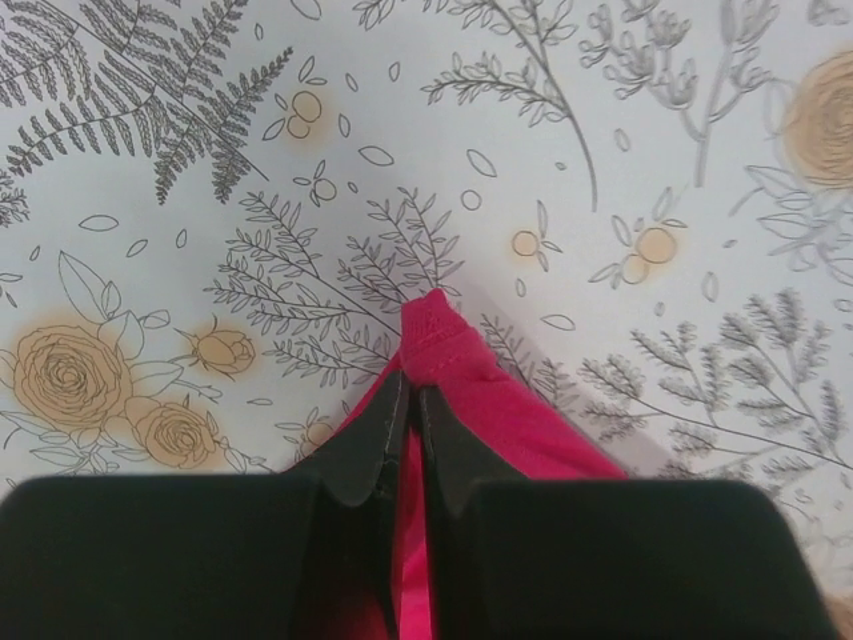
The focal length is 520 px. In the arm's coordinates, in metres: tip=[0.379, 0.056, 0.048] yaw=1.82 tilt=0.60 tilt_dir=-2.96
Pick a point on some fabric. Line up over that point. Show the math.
Fabric: pixel (443, 352)
Where the gripper would land: (408, 355)
Error right in the picture ~ 0.009 m
Error up in the picture ~ 0.008 m
Picture right, in the arm's axes = (cos(yaw), sin(yaw)) = (cos(1.82), sin(1.82)) = (-0.247, 0.969)
Picture up, in the arm's axes = (-sin(yaw), cos(yaw)) = (-0.969, -0.247)
Move = error right * picture right + error up * picture up = 0.009 * (-0.247, 0.969) + 0.008 * (-0.969, -0.247) = (-0.010, 0.007) m
New position = tip + move = (0.379, 0.056) + (-0.010, 0.007) = (0.369, 0.063) m
Distance to move = sqrt((-0.010)**2 + 0.007**2) = 0.012 m
Lined up before the move (within 0.02 m)? 0.012 < 0.02, so yes
